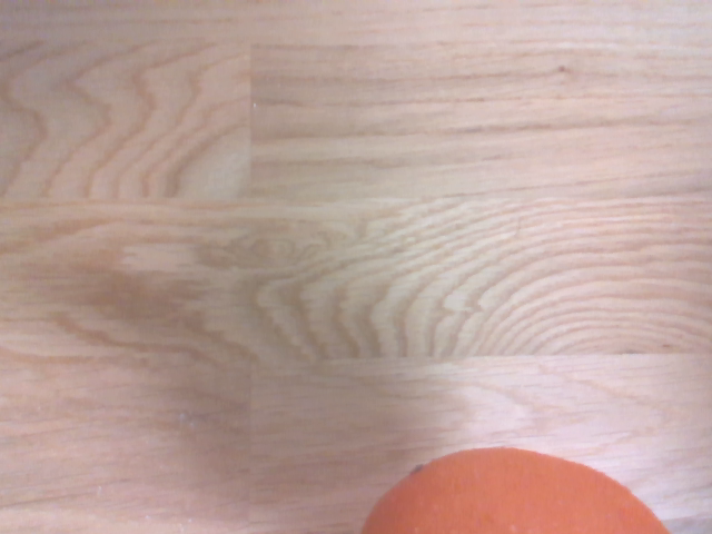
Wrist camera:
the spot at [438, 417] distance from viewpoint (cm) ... 19.9
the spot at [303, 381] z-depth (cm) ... 19.7
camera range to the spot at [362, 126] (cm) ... 19.6
